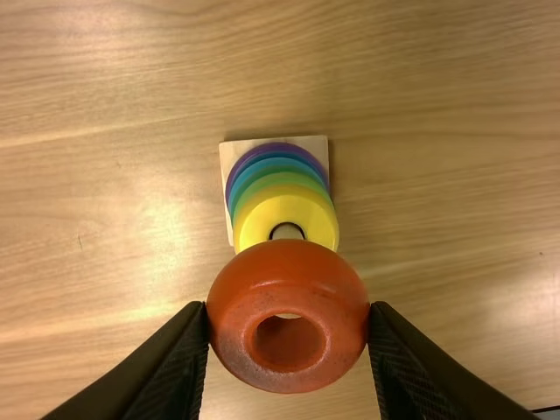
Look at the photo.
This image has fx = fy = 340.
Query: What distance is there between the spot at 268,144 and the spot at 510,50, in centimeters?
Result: Looks like 21.5 centimeters.
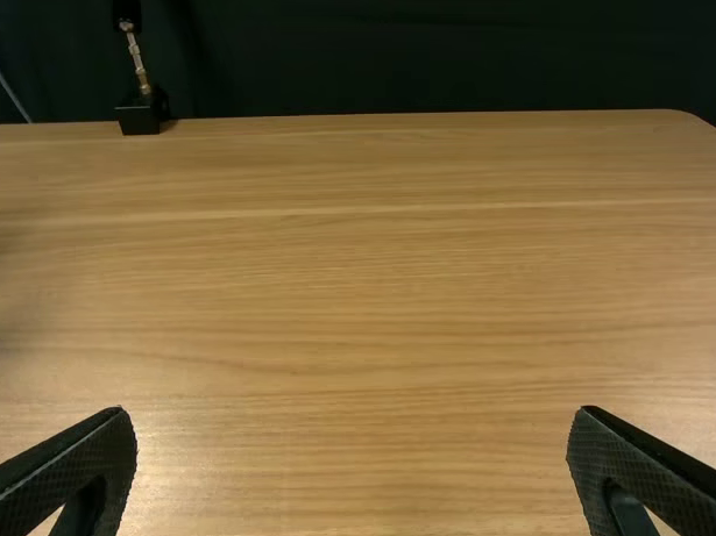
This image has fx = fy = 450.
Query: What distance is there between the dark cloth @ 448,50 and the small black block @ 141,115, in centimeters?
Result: Looks like 40.9 centimeters.
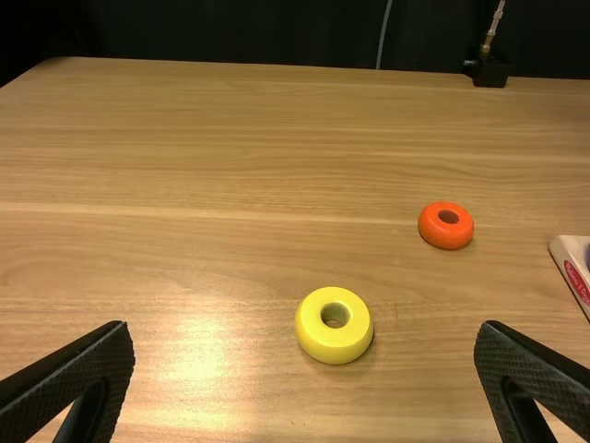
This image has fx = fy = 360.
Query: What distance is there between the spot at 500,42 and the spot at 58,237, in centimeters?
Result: Looks like 64.1 centimeters.
